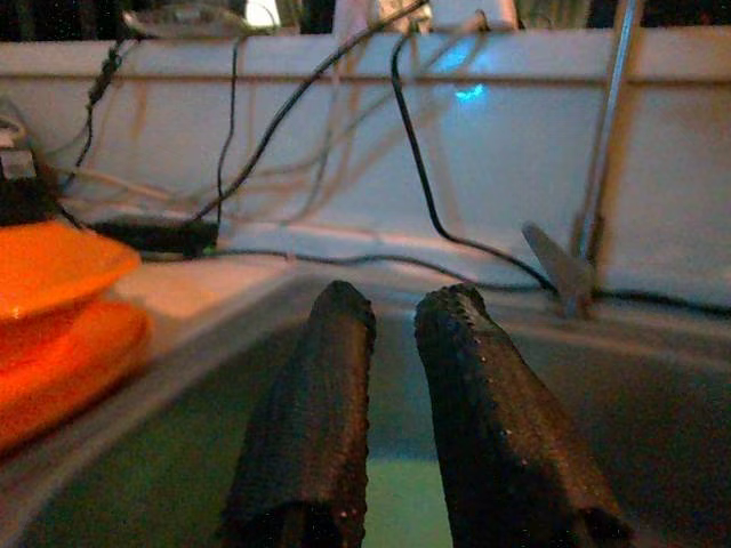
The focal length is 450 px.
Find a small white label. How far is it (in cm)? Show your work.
Position in the image: (16, 162)
Edges: (16, 149), (19, 179)
Size in pixels = √((19 − 16)² + (179 − 149)²) = 30 px
Physical size ≈ 3.8 cm
Depth = focal length × physical size / size in pixels = 450 × 3.8 / 30 = 57.0 cm
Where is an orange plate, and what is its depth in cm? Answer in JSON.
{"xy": [103, 347], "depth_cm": 28.1}
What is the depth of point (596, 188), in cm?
37.4
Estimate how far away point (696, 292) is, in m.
0.41
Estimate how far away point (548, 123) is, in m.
0.42
